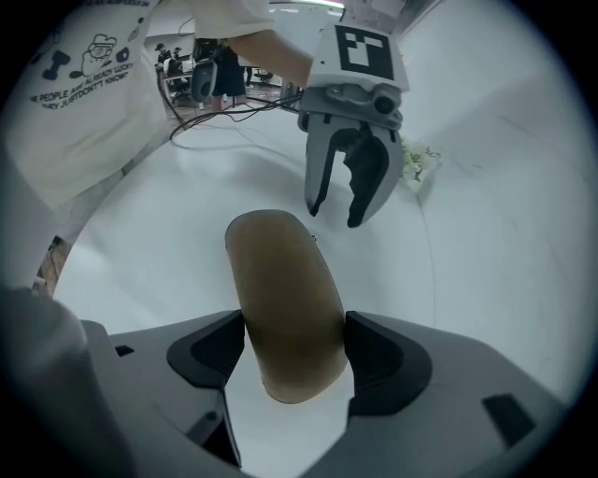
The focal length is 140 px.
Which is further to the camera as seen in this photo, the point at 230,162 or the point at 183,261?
the point at 230,162

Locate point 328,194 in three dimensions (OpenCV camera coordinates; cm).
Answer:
(5.4, -7.7, 22.9)

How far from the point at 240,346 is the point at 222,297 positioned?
5.6 centimetres

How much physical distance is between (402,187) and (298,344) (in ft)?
1.336

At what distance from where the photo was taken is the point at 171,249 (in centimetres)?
13.6

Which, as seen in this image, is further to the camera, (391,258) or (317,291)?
(391,258)

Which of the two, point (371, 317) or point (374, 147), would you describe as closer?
point (371, 317)

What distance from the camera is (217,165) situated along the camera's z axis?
205mm

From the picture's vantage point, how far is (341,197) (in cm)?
23.3

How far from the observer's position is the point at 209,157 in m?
0.210

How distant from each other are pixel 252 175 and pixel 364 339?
9.60 inches

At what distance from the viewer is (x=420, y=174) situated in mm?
286

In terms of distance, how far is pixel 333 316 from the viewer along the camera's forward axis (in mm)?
99

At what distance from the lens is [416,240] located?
0.760 ft

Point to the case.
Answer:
[279, 300]

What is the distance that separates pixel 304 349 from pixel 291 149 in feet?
1.042

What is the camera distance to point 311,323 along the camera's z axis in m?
0.093

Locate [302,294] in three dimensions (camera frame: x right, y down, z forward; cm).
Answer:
(0.4, 4.0, 9.9)
